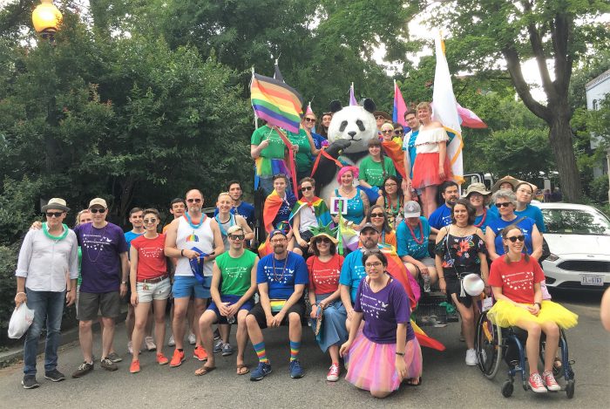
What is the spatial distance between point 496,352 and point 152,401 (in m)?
3.06

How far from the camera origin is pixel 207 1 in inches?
619

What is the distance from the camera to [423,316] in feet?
16.3

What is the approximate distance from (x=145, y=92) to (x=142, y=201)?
2379 millimetres

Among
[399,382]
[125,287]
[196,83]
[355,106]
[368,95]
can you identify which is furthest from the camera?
[368,95]

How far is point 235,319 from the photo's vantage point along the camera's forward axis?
17.0ft

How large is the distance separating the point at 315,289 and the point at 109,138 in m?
5.23

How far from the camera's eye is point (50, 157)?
8008 millimetres

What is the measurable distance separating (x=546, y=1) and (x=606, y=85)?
21.3 metres

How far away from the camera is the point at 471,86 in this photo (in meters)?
15.3

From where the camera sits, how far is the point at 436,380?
182 inches

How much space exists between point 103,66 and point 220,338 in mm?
5222

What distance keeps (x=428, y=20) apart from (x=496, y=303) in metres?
12.1

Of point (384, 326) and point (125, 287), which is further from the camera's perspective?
point (125, 287)

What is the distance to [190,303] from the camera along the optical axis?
19.4ft

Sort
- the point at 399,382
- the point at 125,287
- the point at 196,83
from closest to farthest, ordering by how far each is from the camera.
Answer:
the point at 399,382 < the point at 125,287 < the point at 196,83

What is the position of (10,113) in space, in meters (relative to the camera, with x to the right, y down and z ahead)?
(-4.42, -1.36, 7.53)

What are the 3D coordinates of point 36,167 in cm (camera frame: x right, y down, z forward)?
(-437, -61, 813)

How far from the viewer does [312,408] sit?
411cm

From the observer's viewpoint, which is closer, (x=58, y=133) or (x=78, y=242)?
(x=78, y=242)

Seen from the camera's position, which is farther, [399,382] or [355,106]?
[355,106]

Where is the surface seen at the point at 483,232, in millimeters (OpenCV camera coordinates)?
(1782, 279, 5004)

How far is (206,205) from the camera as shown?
37.9ft
